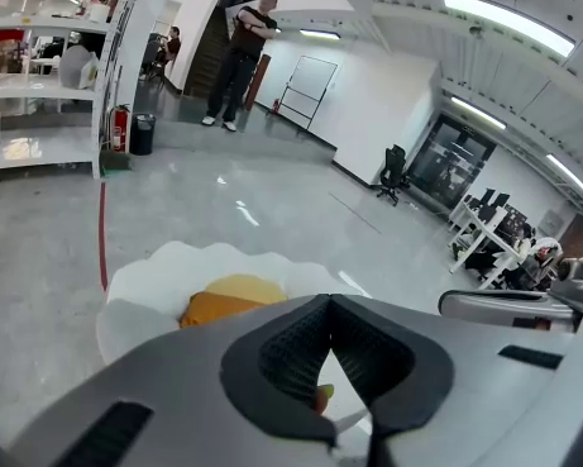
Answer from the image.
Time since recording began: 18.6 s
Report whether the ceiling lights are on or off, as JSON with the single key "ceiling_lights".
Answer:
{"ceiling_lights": "on"}
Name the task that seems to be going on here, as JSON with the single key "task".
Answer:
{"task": "using a gripper to handle food-like items on a white scalloped plate"}
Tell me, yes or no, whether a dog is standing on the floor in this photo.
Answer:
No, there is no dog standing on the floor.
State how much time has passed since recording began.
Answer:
18.6 seconds have passed since recording began.
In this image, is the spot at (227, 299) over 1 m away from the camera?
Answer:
nope
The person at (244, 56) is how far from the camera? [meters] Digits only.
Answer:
1.54
